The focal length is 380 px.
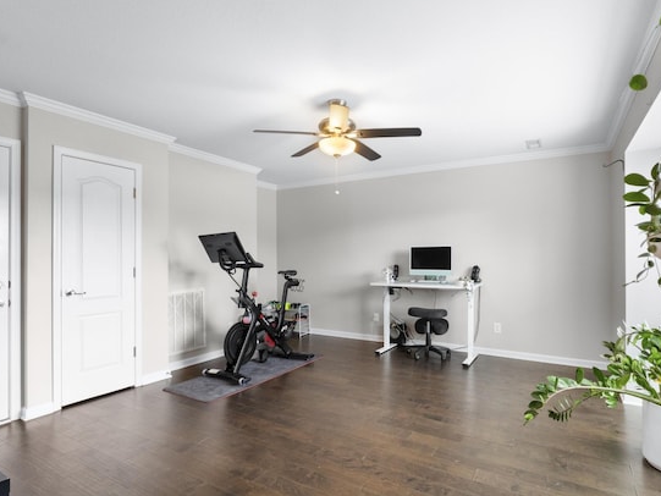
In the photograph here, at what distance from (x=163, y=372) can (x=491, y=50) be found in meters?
4.04

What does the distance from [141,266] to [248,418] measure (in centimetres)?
187

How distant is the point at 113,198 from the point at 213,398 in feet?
6.75

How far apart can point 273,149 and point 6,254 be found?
8.71 feet

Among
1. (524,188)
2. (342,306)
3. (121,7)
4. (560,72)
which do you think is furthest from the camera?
(342,306)

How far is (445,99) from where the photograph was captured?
3065 millimetres

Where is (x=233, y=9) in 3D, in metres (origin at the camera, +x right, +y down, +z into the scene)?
(-0.50, -1.24, 1.99)

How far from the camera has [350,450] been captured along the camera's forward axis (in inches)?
97.4

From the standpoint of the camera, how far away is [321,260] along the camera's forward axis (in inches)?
239

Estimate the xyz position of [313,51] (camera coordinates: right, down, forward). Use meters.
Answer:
(-0.11, -1.22, 2.38)

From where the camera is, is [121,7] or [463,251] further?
[463,251]

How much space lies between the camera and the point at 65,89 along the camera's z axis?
2.91m

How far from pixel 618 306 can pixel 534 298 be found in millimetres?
941

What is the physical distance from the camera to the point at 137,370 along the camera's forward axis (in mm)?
3730

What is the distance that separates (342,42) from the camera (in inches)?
89.7

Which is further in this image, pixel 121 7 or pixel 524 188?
pixel 524 188

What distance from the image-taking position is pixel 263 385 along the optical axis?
3.70 meters

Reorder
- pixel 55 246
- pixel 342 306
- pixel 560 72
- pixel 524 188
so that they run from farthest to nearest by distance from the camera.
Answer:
1. pixel 342 306
2. pixel 524 188
3. pixel 55 246
4. pixel 560 72

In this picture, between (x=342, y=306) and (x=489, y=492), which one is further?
(x=342, y=306)

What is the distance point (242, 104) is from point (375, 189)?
283 centimetres

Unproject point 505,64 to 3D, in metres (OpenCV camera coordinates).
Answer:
(1.15, -1.21, 2.50)

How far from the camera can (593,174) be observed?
4222 millimetres

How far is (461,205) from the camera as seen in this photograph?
4.97m
